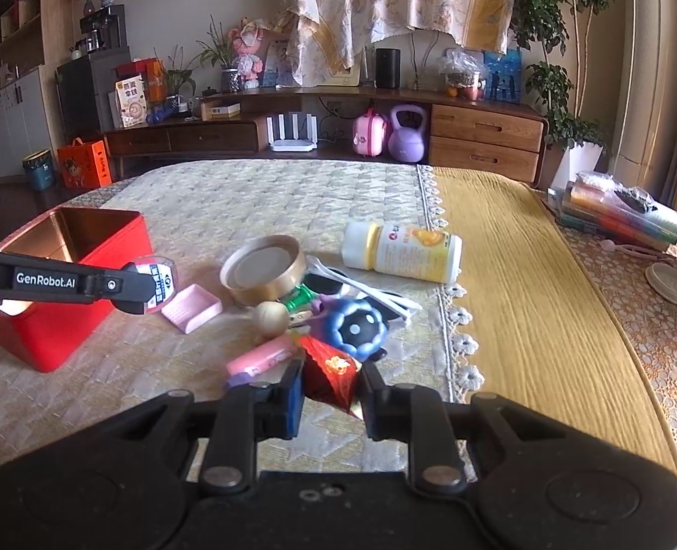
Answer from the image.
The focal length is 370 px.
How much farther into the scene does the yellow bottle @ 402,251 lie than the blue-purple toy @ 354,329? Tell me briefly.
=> Approximately 8.9 cm.
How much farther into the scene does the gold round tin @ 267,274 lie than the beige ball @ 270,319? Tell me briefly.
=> Approximately 4.3 cm.
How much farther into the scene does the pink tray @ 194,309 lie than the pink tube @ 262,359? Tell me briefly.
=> Approximately 6.3 cm.
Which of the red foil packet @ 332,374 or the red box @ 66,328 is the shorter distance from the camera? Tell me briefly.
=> the red foil packet
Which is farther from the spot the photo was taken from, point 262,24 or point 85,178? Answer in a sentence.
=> Point 85,178 is further away.
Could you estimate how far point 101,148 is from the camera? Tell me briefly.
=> Close to 193.9 cm.
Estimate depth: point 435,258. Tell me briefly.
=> Roughly 31.7 cm from the viewpoint.
